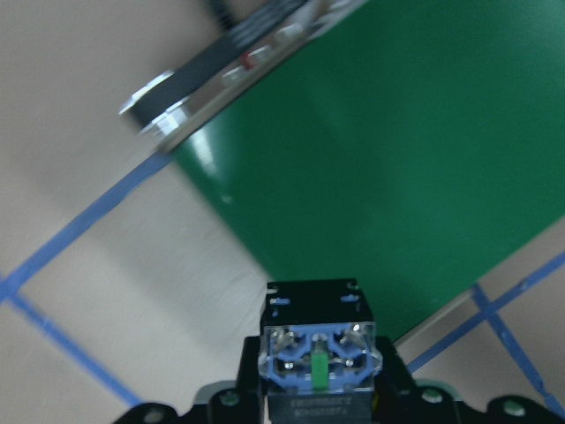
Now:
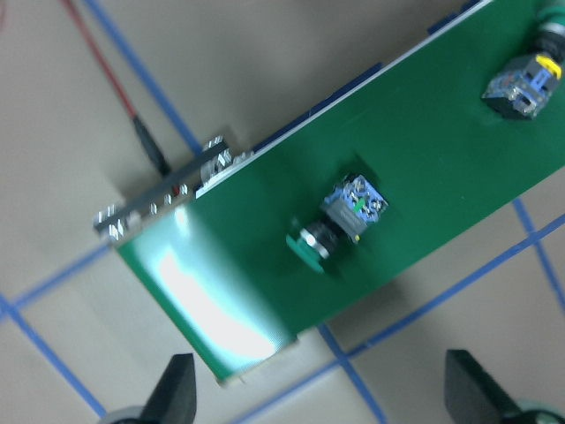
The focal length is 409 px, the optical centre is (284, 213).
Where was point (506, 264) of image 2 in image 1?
out of view
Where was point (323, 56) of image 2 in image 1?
out of view
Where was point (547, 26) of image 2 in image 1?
out of view
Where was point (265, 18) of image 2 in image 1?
out of view
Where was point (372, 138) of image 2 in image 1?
out of view
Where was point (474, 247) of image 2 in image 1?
out of view
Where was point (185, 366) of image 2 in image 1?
on the gripper
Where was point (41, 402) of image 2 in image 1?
out of view
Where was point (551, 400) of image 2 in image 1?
out of view
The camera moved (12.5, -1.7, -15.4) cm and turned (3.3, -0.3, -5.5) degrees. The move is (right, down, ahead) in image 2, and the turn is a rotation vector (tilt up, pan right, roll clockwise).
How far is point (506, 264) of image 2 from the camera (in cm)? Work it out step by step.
In image 1: out of view, so can't triangulate
Depth by eye ≈ 45.5 cm
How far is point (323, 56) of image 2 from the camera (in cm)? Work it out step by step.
In image 1: out of view, so can't triangulate
Depth by eye ≈ 38.3 cm
